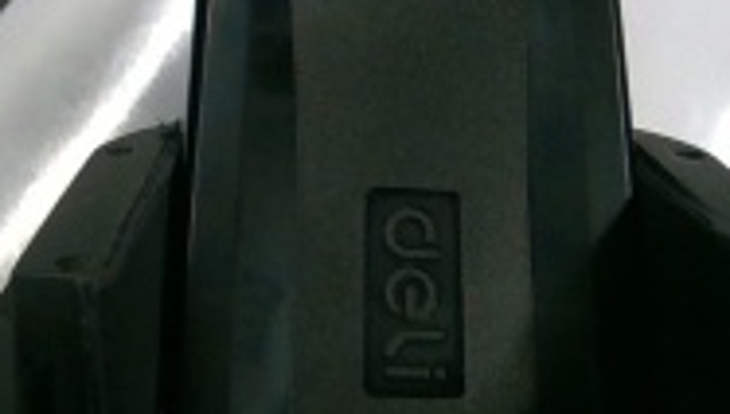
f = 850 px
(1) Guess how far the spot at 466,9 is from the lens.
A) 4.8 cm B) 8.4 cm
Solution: B)
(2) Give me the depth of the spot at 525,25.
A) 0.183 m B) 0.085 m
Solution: B)
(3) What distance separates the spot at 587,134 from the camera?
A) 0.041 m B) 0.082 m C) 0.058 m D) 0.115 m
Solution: B)
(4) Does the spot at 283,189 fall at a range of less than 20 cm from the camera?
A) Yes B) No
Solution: A)
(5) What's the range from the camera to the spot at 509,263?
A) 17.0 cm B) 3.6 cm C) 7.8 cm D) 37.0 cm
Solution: C)
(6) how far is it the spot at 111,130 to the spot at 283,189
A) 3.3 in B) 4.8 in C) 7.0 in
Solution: A)
